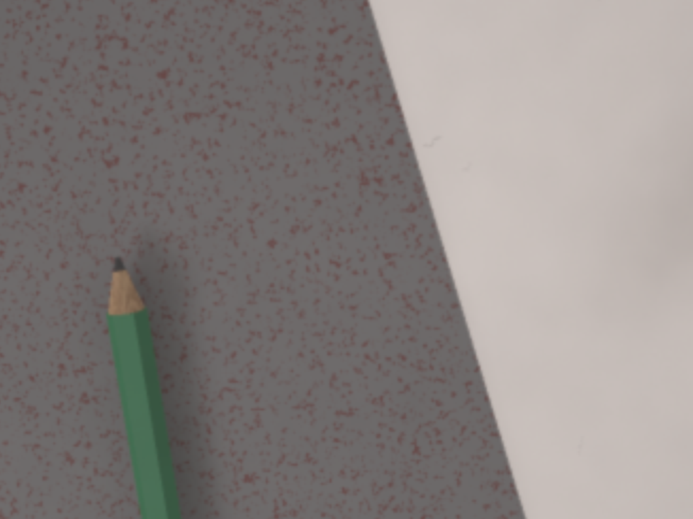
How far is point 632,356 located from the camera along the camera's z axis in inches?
7.75

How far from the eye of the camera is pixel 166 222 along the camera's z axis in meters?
0.187

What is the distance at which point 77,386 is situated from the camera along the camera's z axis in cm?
19.2

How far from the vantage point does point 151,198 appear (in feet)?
0.610

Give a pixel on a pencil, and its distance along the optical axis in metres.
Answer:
[158, 498], 0.188 metres

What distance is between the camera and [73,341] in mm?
190

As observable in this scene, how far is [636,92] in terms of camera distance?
0.188 metres
